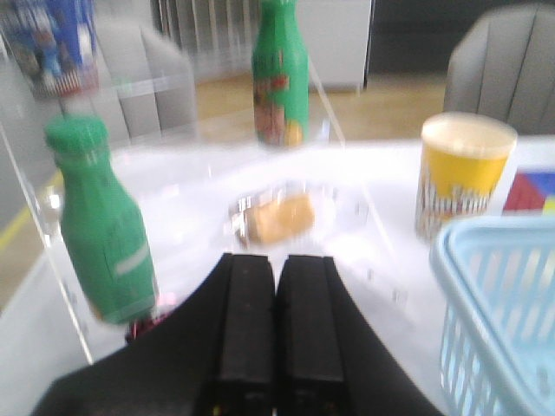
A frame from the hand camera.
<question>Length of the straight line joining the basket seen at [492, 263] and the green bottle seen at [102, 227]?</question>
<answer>14.1 in.</answer>
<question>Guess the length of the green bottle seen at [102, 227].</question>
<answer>7.3 in.</answer>
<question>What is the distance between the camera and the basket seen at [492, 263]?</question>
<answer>16.3 in.</answer>
